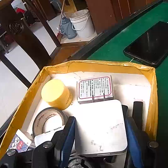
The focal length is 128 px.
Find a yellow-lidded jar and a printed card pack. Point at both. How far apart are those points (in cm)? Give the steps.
Yellow-lidded jar: at (55, 94), depth ≈ 17.0 cm
Printed card pack: at (95, 89), depth ≈ 15.8 cm
Gap across the image ≈ 5.6 cm
Depth gap = 17.0 - 15.8 = 1.2 cm
Straight-line distance = √(gap across the image² + depth gap²) = √(5.6² + 1.2²) = 5.7 cm
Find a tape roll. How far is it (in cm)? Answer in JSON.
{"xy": [48, 119], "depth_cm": 18.1}
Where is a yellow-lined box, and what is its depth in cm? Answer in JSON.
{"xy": [99, 65], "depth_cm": 17.1}
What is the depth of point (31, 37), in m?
0.614
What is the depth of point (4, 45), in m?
2.558
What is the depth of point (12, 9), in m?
0.478
